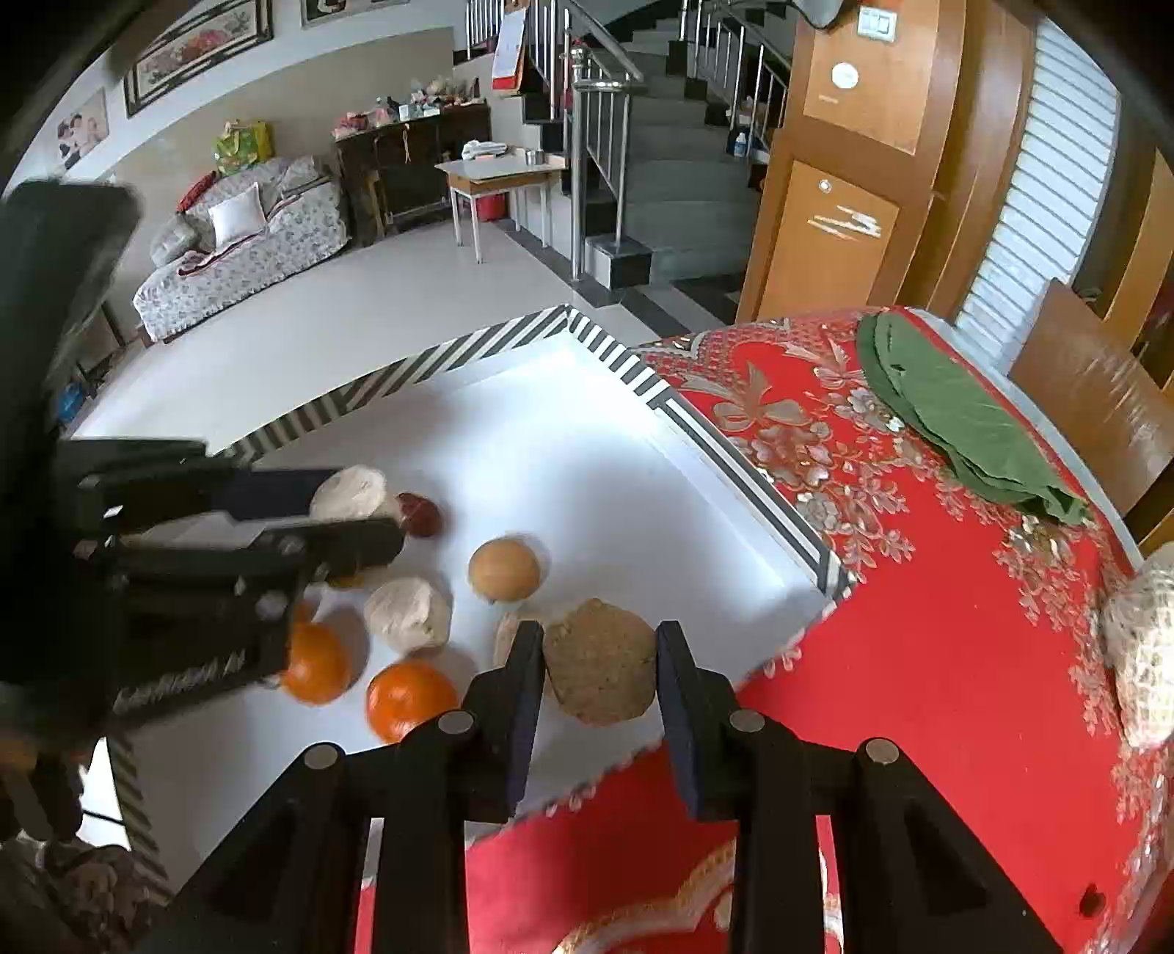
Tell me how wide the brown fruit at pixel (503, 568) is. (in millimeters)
28 mm.
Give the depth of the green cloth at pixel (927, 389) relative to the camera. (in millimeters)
269 mm.
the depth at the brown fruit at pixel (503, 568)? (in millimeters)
171 mm.
